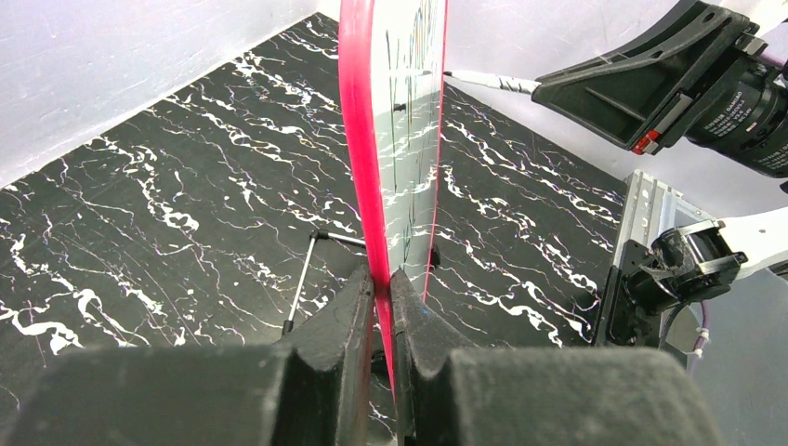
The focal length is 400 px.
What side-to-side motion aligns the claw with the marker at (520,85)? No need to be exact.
4 in to the right
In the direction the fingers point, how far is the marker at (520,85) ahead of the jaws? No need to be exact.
8 in
